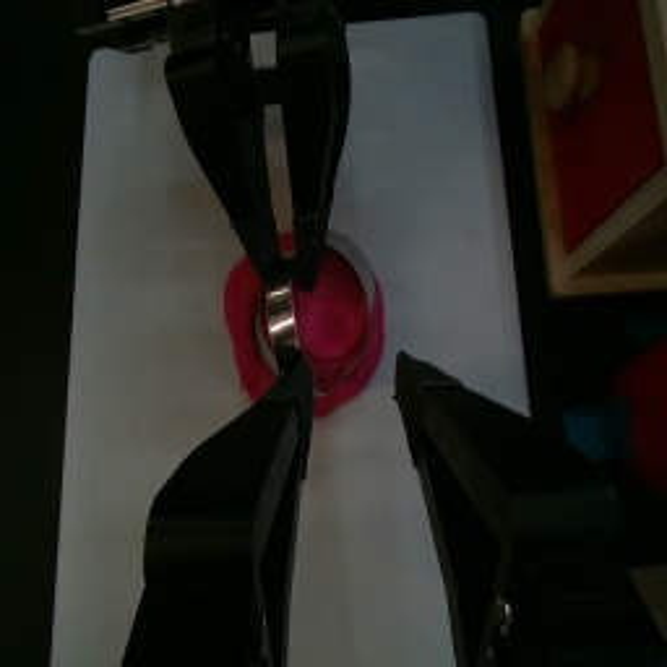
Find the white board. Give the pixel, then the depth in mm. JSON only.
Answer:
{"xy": [157, 313], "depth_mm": 243}

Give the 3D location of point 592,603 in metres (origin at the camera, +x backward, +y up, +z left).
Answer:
(-0.066, -0.033, -0.043)

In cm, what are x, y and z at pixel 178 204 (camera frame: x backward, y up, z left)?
(-25.5, 6.1, 9.6)

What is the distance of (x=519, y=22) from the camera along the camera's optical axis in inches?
10.29

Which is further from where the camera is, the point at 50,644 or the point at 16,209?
the point at 16,209

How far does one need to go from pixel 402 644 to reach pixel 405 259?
15.5 cm

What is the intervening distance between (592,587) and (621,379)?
185 millimetres

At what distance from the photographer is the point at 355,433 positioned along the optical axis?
225 mm

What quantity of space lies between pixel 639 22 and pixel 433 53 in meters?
0.12

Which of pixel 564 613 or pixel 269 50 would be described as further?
pixel 269 50

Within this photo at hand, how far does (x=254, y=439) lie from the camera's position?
9.3 cm

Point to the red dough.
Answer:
[340, 326]

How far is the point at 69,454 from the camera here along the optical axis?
0.758 feet

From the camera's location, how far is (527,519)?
0.230 ft

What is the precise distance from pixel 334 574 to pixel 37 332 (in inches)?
8.14

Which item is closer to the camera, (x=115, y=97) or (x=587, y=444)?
(x=587, y=444)

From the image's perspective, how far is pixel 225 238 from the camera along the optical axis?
24.9 centimetres

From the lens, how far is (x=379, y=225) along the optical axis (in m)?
0.24

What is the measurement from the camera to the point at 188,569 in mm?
70
